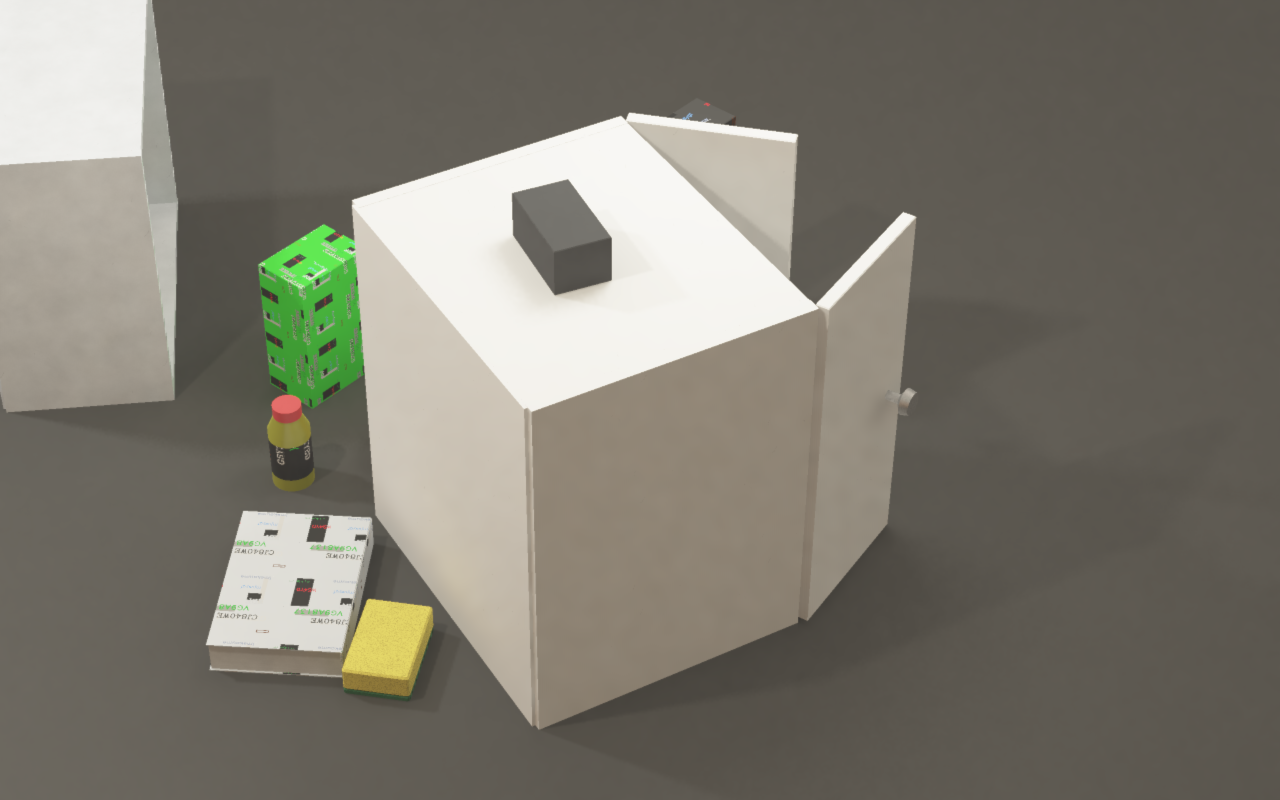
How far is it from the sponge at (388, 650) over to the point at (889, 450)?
0.54 m
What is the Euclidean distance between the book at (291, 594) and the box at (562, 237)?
0.49 m
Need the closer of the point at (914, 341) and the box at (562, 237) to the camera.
the box at (562, 237)
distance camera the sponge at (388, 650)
2.47 m
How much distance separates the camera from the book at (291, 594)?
2.53 m
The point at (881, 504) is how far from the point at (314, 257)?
0.65 m
